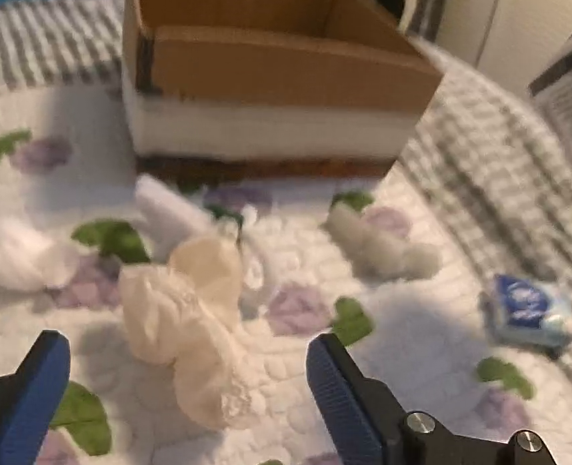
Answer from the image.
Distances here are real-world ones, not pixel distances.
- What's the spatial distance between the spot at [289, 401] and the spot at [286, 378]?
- approximately 0.5 inches
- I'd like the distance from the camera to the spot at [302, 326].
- approximately 9.0 inches
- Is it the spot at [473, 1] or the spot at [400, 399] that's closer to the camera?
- the spot at [400, 399]
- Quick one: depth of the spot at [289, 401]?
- approximately 7.4 inches
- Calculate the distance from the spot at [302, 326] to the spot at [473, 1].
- approximately 103.3 inches
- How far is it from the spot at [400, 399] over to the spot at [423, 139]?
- approximately 10.1 inches
